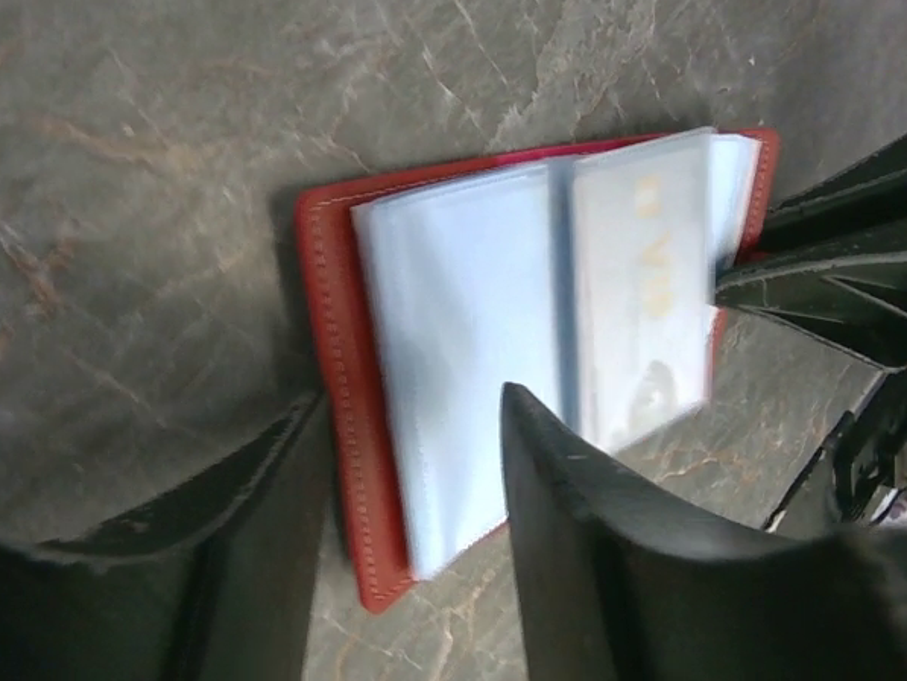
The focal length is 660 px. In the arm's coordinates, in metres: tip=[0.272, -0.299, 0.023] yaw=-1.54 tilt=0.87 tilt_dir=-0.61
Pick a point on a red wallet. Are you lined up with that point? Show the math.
Red wallet: pixel (324, 228)
Spot straight below the gripper: (399, 393)
Gap right in the picture ≈ -0.017 m
Gap up in the picture ≈ 0.039 m
Picture right, in the arm's axes = (cos(yaw), sin(yaw)) = (cos(-1.54), sin(-1.54)) = (0.031, -1.000)
Picture up, in the arm's axes = (-sin(yaw), cos(yaw)) = (1.000, 0.031)
Move = gap right × picture right + gap up × picture up = -0.017 × (0.031, -1.000) + 0.039 × (1.000, 0.031) = (0.038, 0.018) m
Target = tip + move = (0.272, -0.299) + (0.038, 0.018) = (0.310, -0.281) m
Length of the move = √(0.038² + 0.018²) = 0.042 m
Lined up (within 0.02 m)? 0.042 ≥ 0.02, so no
